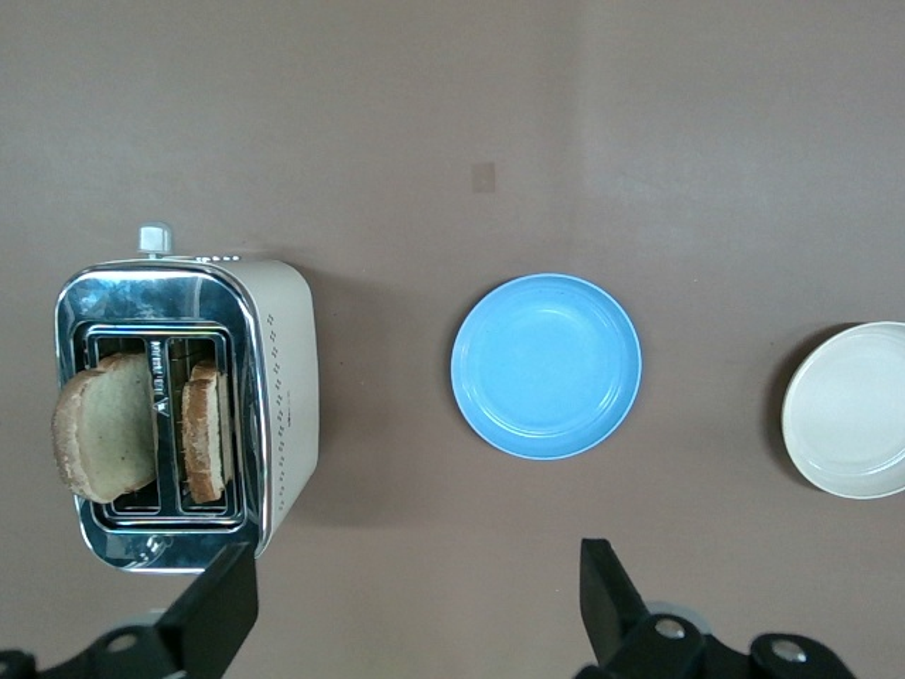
The fingertips would draw even with the blue plate seen at (547,350) after a forward move of 42.3 centimetres.
The sideways correction needed to align the end effector with the blue plate seen at (547,350) is 10.6 centimetres right.
The gripper-frame move from the fingertips to the toaster seen at (234,311) is 15.2 centimetres left, 6.6 centimetres up and 24.0 centimetres forward.
In this image, the depth of the slice seen at (105,425) is roughly 39.0 centimetres.
In the wrist view, the vertical jog that puts the tool tip in line with the blue plate seen at (547,350) is 2.1 centimetres up.
